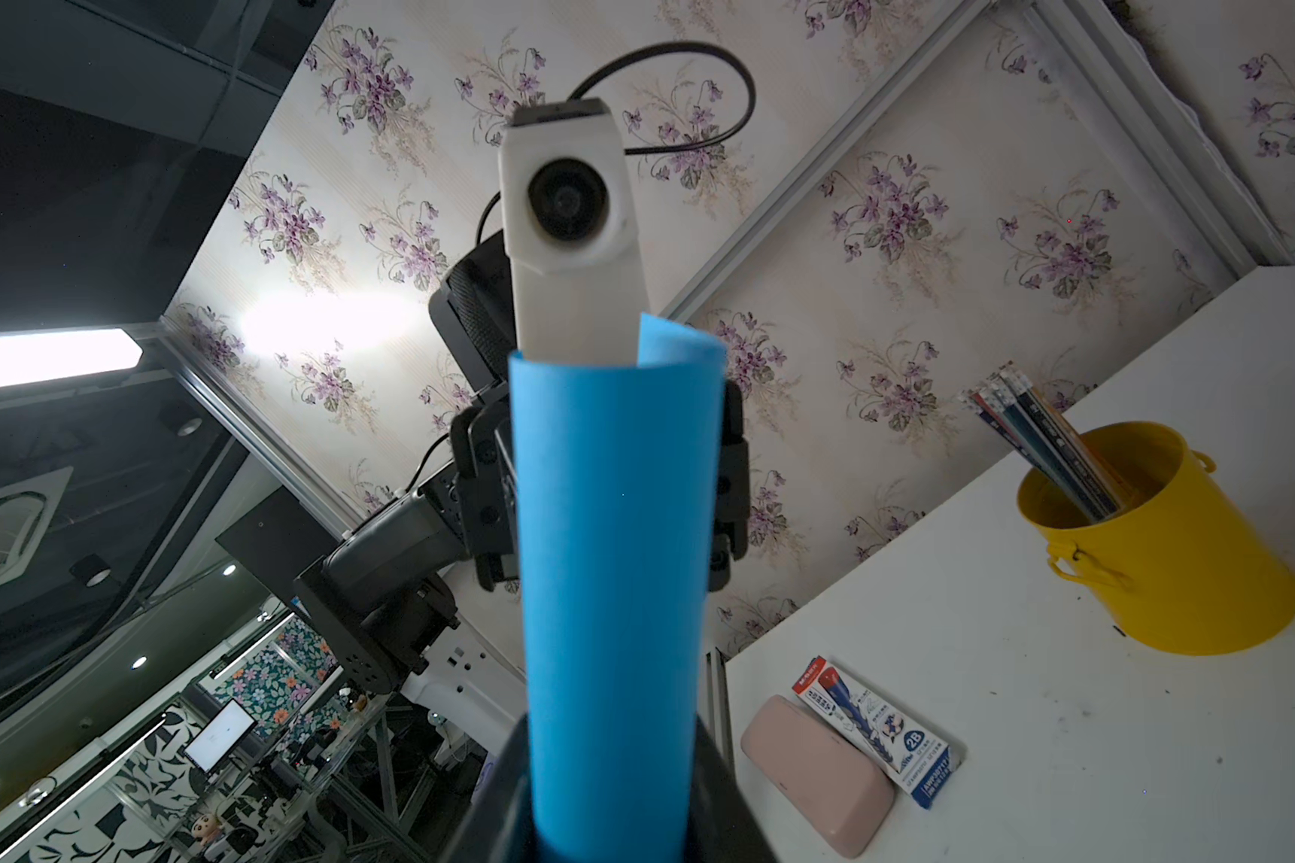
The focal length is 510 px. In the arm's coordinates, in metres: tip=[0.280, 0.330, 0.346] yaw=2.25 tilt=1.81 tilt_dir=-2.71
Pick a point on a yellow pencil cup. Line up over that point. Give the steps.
Yellow pencil cup: at (1177, 566)
Where the gripper would land: below the picture
Error right in the picture ≈ 0.223 m
Error up in the picture ≈ 0.212 m
Picture right, in the arm's axes = (cos(yaw), sin(yaw)) = (cos(2.25), sin(2.25)) = (-0.628, 0.778)
Picture up, in the arm's axes = (-sin(yaw), cos(yaw)) = (-0.778, -0.628)
Move = error right × picture right + error up × picture up = 0.223 × (-0.628, 0.778) + 0.212 × (-0.778, -0.628) = (-0.305, 0.040) m
Target = tip + move = (0.280, 0.330) + (-0.305, 0.040) = (-0.025, 0.370) m
Length of the move = √((-0.305)² + 0.040²) = 0.308 m
Lined up already (within 0.02 m)? 0.308 ≥ 0.02, so no
